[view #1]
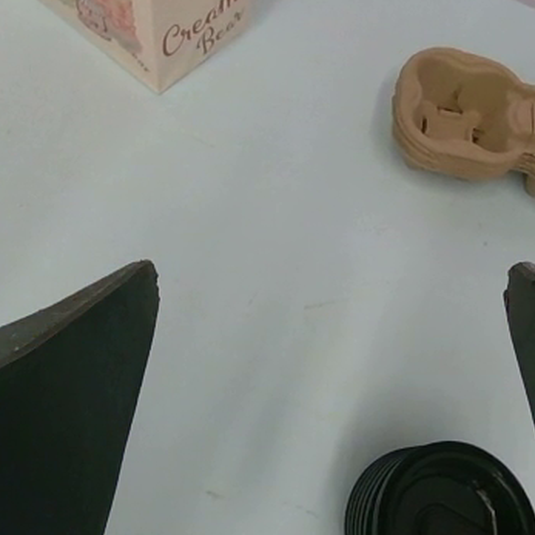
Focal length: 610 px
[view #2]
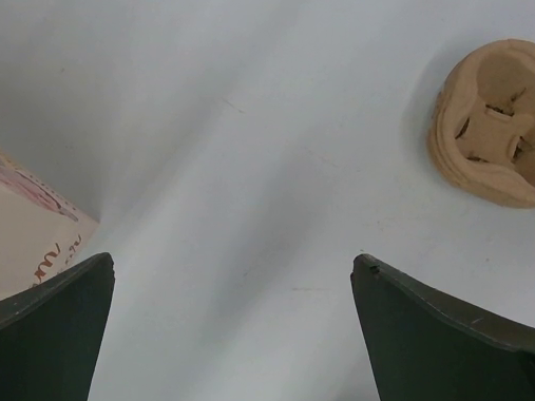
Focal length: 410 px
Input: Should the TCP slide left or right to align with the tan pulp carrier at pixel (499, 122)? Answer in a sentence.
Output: Measured against the claw, the tan pulp carrier at pixel (499, 122) lies right.
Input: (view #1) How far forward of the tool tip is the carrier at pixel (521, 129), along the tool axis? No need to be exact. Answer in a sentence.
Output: Counting only the direction the gripper points, the carrier at pixel (521, 129) is ahead of the jaw tips by 257 millimetres.
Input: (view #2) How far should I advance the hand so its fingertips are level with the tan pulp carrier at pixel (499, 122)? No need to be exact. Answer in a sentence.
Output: The gripper's remaining advance to be level with the tan pulp carrier at pixel (499, 122) is 171 millimetres.
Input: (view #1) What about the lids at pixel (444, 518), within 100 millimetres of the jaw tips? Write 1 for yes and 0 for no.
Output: 0
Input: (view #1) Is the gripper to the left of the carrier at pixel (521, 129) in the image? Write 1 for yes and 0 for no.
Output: 1
